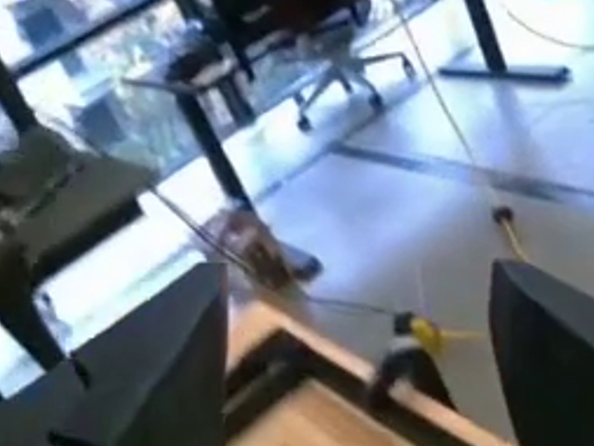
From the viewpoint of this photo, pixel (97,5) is 3.47 m away.
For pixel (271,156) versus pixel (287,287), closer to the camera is pixel (287,287).
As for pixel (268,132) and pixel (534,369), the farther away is pixel (268,132).
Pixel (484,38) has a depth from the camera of 3.43 m.
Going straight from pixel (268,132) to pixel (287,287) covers 1.42 m.
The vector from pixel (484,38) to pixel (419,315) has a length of 1.71 m.
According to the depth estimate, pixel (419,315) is 2.24 m from the camera.
